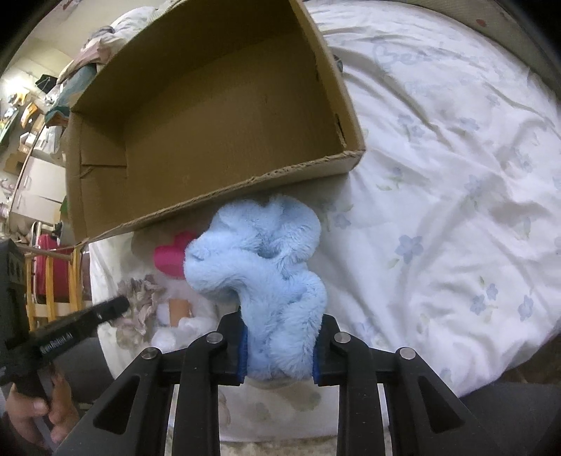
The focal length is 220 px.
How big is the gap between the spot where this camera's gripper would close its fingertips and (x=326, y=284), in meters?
0.05

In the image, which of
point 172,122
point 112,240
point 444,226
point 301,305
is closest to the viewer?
point 301,305

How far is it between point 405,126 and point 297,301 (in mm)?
189

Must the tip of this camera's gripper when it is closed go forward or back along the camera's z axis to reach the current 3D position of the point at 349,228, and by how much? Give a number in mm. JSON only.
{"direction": "forward", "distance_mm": 33}

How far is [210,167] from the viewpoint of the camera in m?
0.20

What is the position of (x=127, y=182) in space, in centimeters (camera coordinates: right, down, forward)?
(-21.4, -8.5, 24.2)

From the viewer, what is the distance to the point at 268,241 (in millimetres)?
112

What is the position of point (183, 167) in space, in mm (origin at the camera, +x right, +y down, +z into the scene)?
(-105, -84, 212)

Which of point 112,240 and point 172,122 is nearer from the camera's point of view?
point 172,122

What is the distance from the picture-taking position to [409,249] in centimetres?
14.1

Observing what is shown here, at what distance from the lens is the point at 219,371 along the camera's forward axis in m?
0.06

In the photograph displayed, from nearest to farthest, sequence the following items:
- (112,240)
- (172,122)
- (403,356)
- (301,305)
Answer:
(403,356) < (301,305) < (172,122) < (112,240)

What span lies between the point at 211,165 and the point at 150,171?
0.10m

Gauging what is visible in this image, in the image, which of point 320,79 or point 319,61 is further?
point 320,79

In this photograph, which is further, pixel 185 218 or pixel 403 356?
pixel 185 218

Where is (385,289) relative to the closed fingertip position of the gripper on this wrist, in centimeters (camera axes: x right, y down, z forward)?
(7.7, -0.2, 1.3)

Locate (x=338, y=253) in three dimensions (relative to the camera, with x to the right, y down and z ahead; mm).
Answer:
(46, 8, 162)

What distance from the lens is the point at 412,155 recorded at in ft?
0.49

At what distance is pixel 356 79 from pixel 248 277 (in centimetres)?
24.1

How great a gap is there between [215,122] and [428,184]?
211 mm

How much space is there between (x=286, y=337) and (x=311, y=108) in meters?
0.18

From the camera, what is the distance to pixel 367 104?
0.572ft

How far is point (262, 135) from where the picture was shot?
0.18 meters

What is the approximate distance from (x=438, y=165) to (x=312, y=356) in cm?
17.5

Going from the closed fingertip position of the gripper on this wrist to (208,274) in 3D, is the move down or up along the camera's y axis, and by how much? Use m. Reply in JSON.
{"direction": "up", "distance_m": 0.022}

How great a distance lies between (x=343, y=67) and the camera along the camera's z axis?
18.6 centimetres

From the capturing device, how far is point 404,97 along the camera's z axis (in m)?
0.16
